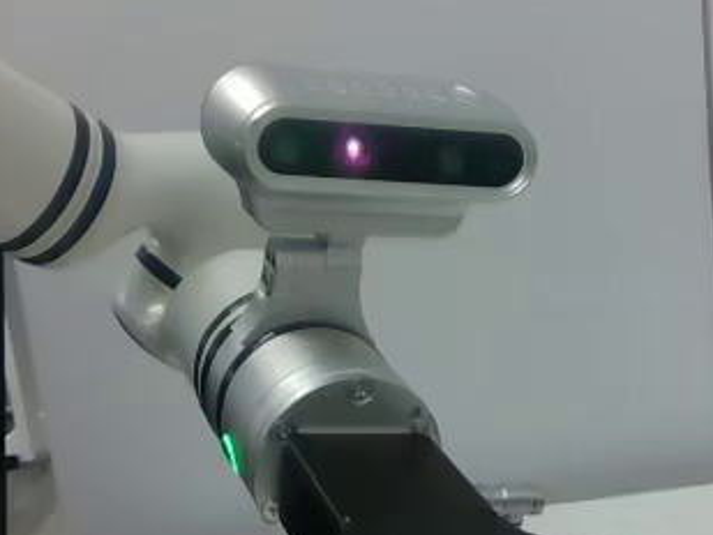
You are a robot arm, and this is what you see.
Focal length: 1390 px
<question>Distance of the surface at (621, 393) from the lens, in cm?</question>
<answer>80.7 centimetres</answer>
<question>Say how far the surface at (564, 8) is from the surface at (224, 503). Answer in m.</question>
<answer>0.342 metres</answer>
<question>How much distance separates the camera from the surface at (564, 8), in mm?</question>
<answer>768 millimetres</answer>
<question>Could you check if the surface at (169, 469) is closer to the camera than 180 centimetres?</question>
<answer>yes</answer>
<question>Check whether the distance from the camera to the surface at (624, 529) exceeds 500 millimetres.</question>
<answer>yes</answer>
